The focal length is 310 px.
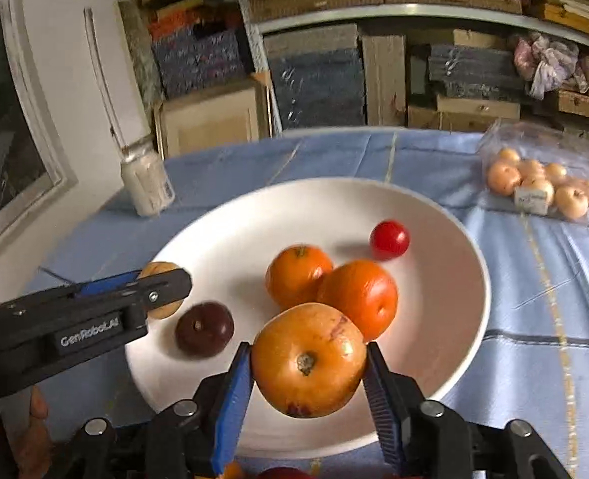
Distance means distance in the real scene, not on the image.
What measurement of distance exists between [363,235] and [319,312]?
164 mm

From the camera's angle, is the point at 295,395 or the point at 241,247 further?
the point at 241,247

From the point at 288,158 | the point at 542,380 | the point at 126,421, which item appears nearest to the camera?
the point at 542,380

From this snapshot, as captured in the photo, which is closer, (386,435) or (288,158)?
(386,435)

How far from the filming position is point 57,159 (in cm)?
105.4

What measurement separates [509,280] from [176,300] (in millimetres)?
242

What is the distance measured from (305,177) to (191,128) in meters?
1.153

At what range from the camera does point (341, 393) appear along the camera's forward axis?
0.321 feet

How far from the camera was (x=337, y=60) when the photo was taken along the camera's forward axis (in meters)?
1.094

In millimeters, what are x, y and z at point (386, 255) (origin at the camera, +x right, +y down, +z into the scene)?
(70, 12, 227)

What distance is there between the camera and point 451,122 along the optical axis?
1.029m

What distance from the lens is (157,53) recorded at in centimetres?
132.1

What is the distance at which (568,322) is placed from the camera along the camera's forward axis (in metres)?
0.150

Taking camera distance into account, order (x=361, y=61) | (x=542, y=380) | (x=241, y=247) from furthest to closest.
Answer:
(x=361, y=61)
(x=241, y=247)
(x=542, y=380)

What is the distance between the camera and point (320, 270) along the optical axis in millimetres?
190

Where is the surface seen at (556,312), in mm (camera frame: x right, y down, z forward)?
(195, 47, 160)

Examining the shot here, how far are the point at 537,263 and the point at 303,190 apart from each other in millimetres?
234

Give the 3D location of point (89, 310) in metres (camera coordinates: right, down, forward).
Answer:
(-0.077, 0.024, 0.093)

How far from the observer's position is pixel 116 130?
1.268m

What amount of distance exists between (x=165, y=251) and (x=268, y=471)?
206mm

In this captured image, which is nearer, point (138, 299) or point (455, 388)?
point (138, 299)

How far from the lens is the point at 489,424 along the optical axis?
0.118 meters

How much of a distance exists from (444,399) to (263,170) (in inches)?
15.37
